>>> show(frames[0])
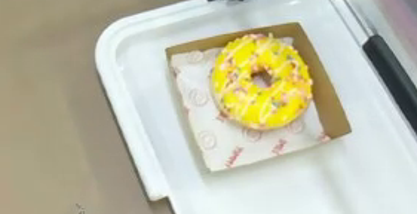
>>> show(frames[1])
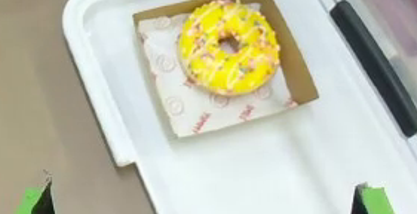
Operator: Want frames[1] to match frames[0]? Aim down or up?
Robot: up
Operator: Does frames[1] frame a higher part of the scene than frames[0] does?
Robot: no
